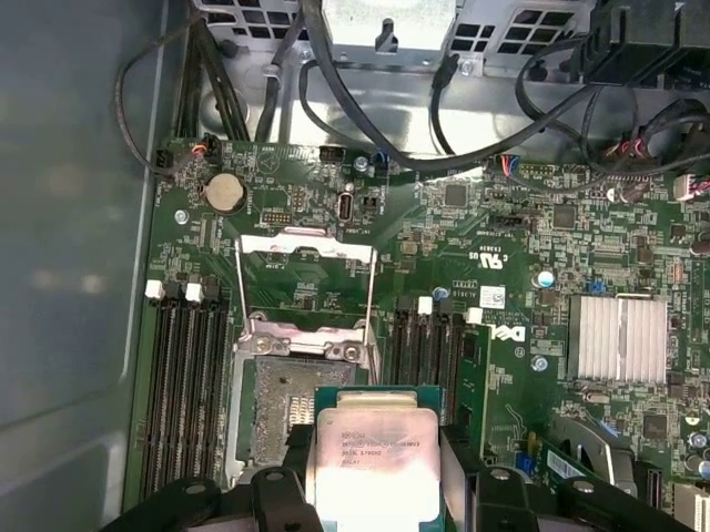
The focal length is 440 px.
Q1. Is the spot at pixel (346, 307) further away from the camera than the spot at pixel (358, 32)?
A1. yes

Q2. what is distance between the spot at pixel (386, 170) and the spot at pixel (34, 417)
(in mm)
A2. about 191 millimetres

Q3. How far does the spot at pixel (659, 380) sit from the spot at pixel (369, 329), in mm?
A3. about 145 millimetres

Q4. Let me check the distance from the spot at pixel (346, 307) to the spot at pixel (569, 447). (in mm)
A4. about 120 millimetres

Q5. camera to the spot at pixel (386, 170) distance pls
(in mm)
A5. about 237 millimetres

Q6. Tell me the distance from the viewpoint to the spot at pixel (569, 447). (in mm)
A6. about 186 millimetres

Q7. Say the depth of the spot at pixel (659, 380). (in mm)
A7. about 215 millimetres

